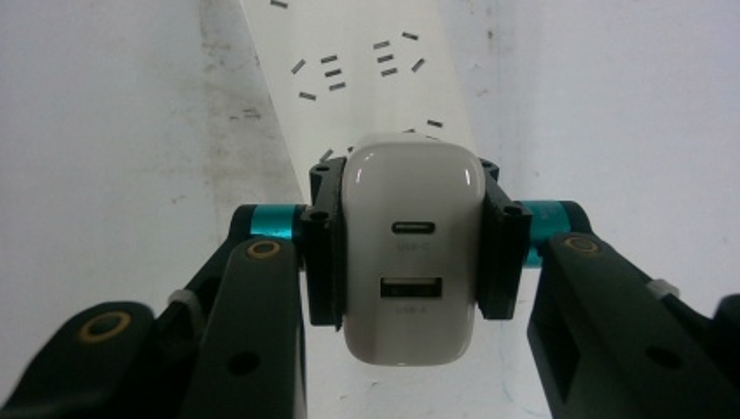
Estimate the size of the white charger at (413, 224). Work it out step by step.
True size ≈ 6.0 cm
Opposite edges: (413, 135), (413, 364)
Size in pixels = 364 - 135 = 229 px
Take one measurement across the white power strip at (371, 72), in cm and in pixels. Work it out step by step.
True size ≈ 8.4 cm
Opposite edges: (273, 99), (447, 52)
Size in pixels = √((447 - 273)² + (99 - 52)²) = 180 px
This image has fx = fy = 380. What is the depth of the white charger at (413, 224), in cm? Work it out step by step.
Distance from the camera = focal length · true size / size in pixels = 380 · 6.0 / 229 = 10.0 cm
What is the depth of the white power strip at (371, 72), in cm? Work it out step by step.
Distance from the camera = focal length · true size / size in pixels = 380 · 8.4 / 180 = 17.7 cm
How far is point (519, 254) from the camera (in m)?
0.087
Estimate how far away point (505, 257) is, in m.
0.087
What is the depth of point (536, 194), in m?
0.221
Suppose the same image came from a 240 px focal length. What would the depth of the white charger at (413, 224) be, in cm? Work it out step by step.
Distance from the camera = focal length · true size / size in pixels = 240 · 6.0 / 229 = 6.3 cm
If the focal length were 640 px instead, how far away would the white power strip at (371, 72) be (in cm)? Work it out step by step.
Distance from the camera = focal length · true size / size in pixels = 640 · 8.4 / 180 = 29.9 cm
